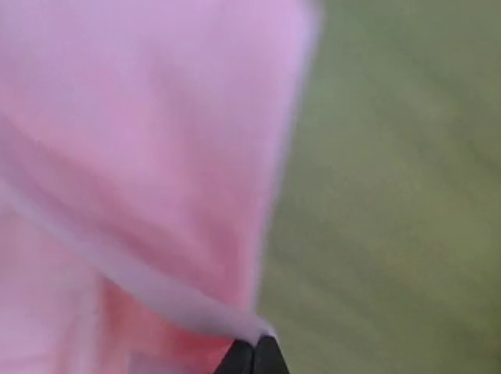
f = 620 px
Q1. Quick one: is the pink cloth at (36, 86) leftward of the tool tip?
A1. yep

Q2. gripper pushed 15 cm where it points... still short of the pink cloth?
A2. nope

